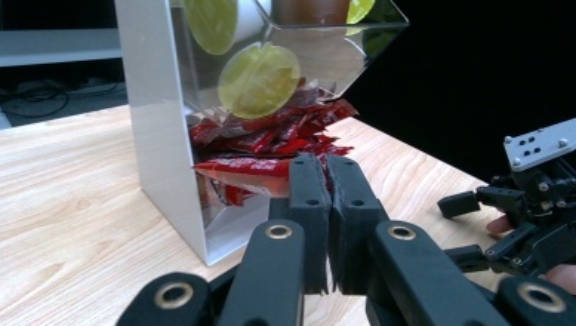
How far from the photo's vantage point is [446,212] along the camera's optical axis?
369mm

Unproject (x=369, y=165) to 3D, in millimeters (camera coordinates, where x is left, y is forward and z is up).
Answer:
(-113, 446, -3)

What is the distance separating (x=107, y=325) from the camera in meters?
0.219

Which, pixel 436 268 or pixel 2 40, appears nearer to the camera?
pixel 436 268

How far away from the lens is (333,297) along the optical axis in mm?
266

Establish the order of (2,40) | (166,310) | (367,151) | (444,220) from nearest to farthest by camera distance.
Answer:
(166,310), (444,220), (367,151), (2,40)

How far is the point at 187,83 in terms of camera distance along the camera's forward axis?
0.213m

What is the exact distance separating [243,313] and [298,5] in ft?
0.554

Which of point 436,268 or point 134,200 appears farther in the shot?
point 134,200

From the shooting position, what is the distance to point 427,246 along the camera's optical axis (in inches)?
2.60

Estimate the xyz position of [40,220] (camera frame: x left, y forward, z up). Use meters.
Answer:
(0.218, 0.282, -0.050)

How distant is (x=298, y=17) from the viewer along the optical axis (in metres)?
0.180

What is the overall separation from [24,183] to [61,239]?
0.306 ft

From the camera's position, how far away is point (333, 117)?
0.290 meters

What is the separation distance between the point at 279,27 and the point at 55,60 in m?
1.714

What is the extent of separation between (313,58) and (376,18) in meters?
0.076

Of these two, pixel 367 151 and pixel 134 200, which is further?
pixel 367 151

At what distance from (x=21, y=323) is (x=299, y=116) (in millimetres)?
234

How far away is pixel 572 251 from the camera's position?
0.833 ft

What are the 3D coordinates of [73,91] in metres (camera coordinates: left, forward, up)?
(1.190, 1.773, 0.398)

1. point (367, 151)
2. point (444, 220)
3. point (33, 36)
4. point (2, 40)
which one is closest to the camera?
point (444, 220)

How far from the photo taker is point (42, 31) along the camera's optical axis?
5.203 ft

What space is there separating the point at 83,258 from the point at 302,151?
0.196m
